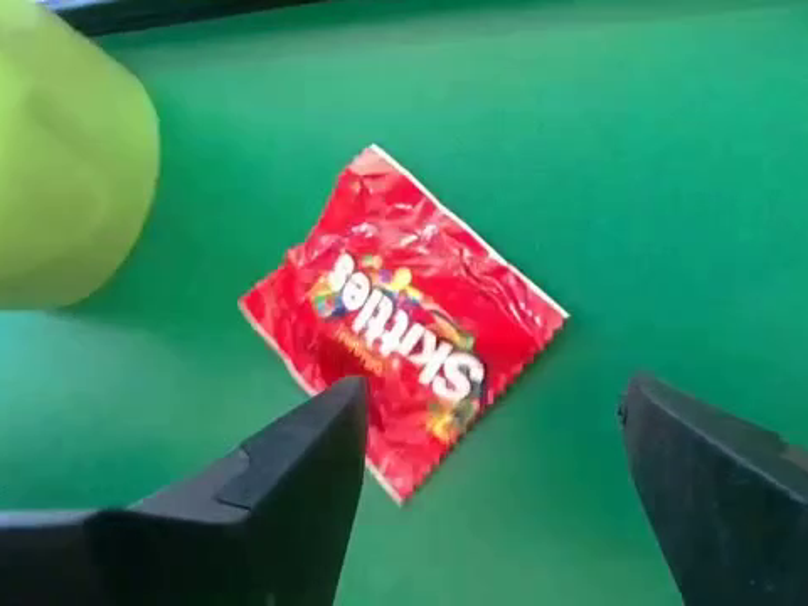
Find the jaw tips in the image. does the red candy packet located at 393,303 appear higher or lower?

Higher

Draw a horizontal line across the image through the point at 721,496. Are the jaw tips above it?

Yes

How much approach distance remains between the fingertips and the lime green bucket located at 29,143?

Approx. 7.6cm

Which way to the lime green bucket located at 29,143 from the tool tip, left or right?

Left

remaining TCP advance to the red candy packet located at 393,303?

Approx. 5.6cm

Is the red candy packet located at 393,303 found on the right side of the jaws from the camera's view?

No

